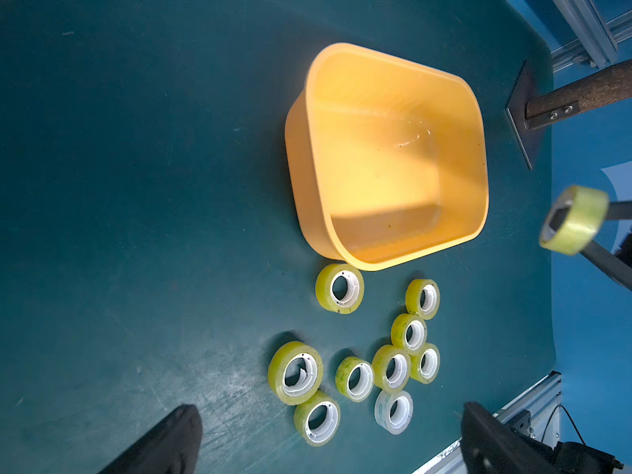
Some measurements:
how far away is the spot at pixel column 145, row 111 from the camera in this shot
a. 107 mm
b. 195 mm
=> b
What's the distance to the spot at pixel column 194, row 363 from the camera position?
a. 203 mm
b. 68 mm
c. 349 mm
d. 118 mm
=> a
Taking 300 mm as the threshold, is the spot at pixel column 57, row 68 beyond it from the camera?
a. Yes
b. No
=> b
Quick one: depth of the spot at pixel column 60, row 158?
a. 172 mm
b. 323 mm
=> a
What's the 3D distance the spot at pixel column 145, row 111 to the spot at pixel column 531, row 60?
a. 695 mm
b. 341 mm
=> a
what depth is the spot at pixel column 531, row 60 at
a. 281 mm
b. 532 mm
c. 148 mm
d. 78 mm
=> b
